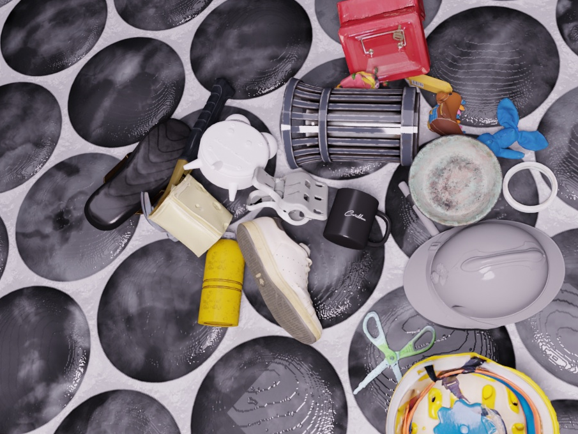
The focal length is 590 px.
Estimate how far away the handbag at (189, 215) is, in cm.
104.8
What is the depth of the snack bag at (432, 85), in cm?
112.6
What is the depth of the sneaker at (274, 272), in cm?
102.5
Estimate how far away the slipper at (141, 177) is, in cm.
114.2
